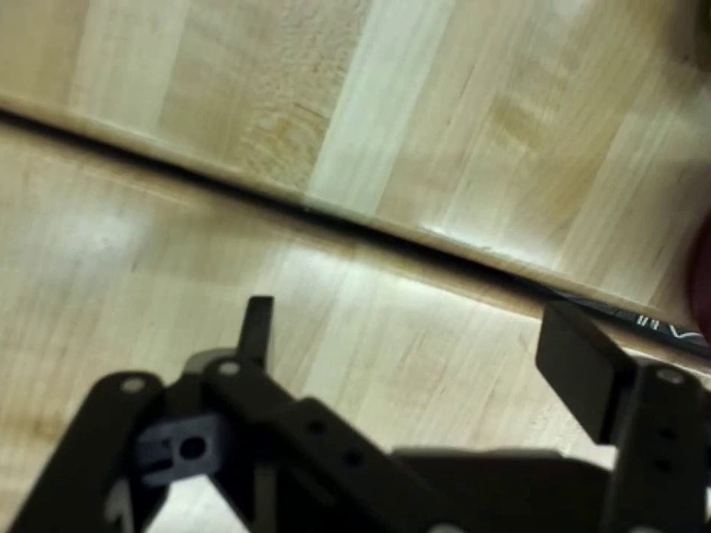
Operator: Guess how far the tabletop at x=24, y=317 is from the lens. In inches, please.
Robot: 7.0 inches
Operator: Find the distance between the spot at x=281, y=407 and the camera. In inches, please.
Robot: 3.8 inches
Operator: Of the spot at x=210, y=450 and the spot at x=624, y=58, which is a longer way from the camera?
Robot: the spot at x=624, y=58
Operator: camera to the spot at x=603, y=415 longer than camera to the spot at x=242, y=192? Answer yes or no.
Robot: no
Operator: please estimate depth for the spot at x=83, y=507
In inches, please.
Robot: 3.0 inches
Operator: how far away is the spot at x=686, y=149 from the camera in this shot
In inches, please.
Robot: 8.9 inches
Operator: Calculate the distance from the tabletop at x=24, y=317 to the spot at x=242, y=192. In inches, please.
Robot: 3.4 inches
